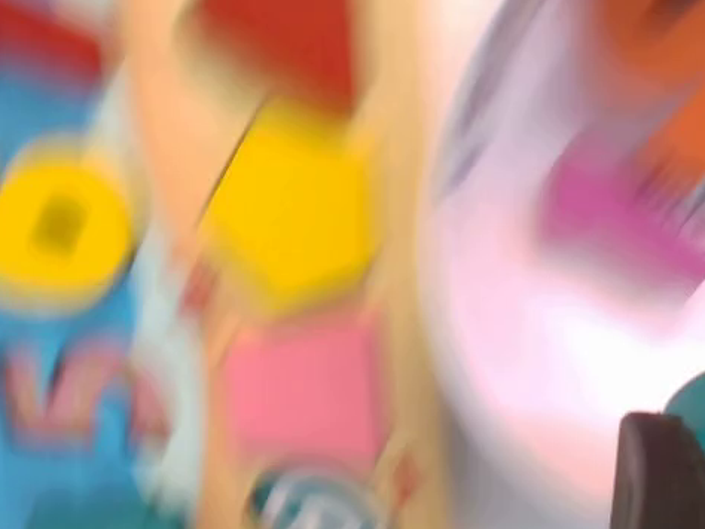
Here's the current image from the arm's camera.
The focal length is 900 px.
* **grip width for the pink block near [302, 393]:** 3.7 cm
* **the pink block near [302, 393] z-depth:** 20.9 cm
